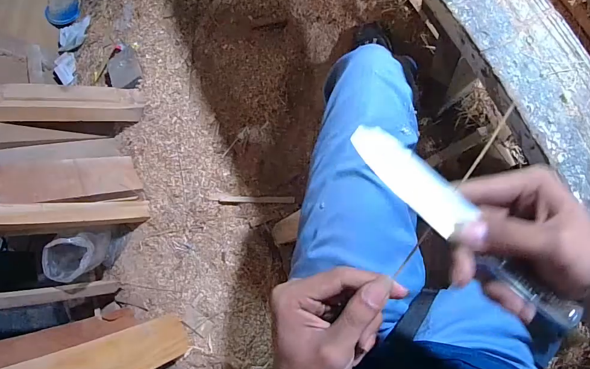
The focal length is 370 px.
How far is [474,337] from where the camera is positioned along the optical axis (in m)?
0.379

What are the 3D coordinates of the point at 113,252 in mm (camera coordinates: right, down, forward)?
(-569, 212, 1038)

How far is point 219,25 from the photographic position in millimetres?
1114

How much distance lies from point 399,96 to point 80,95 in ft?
3.343

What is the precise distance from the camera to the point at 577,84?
308mm

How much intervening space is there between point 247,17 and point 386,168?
1.031 meters

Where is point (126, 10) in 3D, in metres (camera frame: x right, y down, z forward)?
(-0.708, -0.674, 1.263)

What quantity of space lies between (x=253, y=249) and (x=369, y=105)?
0.605m

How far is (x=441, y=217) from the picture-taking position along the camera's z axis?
0.206 meters

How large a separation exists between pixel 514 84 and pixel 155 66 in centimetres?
109.1

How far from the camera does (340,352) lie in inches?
9.05

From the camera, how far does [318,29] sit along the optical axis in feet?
3.307

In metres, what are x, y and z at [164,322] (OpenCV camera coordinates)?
(-0.375, 0.384, 0.944)

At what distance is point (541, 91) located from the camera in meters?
0.321

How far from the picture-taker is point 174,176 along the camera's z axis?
102.4 centimetres

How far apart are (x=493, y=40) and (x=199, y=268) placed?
871 mm

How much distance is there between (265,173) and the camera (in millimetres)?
965

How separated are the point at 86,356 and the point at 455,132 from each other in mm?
967
